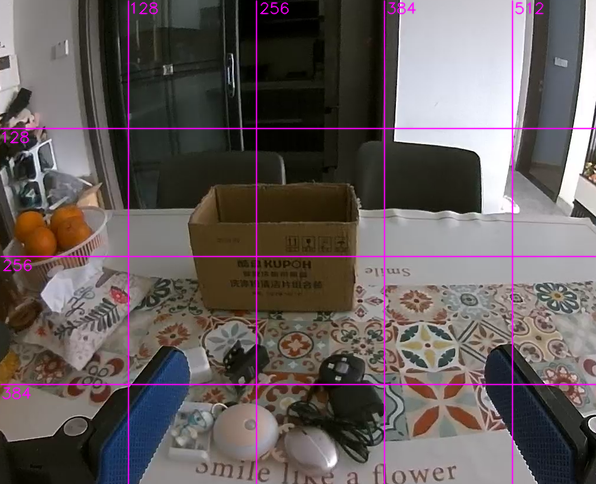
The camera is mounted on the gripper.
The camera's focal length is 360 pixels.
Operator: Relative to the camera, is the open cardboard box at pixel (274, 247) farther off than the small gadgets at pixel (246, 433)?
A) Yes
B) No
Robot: A
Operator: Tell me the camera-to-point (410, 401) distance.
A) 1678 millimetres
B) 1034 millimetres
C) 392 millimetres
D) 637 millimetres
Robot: C
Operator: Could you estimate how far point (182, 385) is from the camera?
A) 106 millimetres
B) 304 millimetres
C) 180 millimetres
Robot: A
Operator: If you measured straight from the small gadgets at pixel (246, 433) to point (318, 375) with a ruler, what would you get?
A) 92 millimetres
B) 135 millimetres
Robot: B
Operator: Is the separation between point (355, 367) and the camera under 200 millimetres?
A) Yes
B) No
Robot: B
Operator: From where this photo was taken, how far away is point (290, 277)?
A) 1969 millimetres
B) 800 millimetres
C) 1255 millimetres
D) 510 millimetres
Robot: D
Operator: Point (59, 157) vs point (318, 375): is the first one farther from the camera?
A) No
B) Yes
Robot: B
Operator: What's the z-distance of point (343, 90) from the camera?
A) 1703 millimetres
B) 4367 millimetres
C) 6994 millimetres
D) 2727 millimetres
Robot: A
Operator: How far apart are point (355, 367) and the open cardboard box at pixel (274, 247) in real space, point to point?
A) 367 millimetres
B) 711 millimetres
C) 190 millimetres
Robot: C
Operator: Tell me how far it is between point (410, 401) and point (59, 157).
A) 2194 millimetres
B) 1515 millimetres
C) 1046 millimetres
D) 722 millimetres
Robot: A
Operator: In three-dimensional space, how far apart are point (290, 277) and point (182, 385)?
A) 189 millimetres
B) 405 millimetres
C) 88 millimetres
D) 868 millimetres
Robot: B
